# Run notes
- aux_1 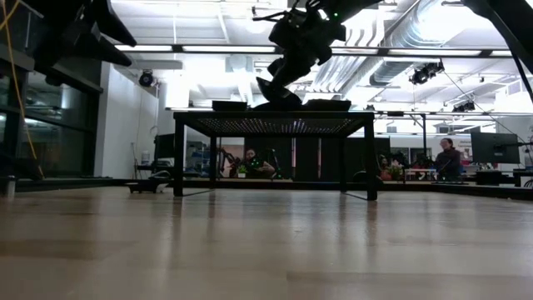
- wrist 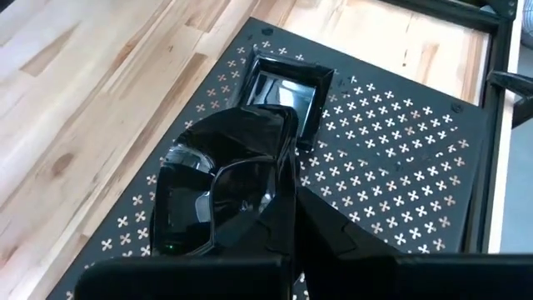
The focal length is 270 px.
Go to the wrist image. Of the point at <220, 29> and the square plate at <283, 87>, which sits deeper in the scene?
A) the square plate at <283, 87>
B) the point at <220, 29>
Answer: B
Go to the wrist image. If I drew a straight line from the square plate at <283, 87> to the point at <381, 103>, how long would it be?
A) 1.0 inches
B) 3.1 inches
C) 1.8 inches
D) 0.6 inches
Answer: B
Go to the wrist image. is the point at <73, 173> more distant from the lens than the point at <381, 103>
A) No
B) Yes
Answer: B
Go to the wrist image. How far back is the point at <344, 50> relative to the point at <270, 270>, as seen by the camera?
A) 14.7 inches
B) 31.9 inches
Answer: A
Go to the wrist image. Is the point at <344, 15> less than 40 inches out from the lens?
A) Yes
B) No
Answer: A
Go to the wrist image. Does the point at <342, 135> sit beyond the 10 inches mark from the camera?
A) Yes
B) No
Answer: B
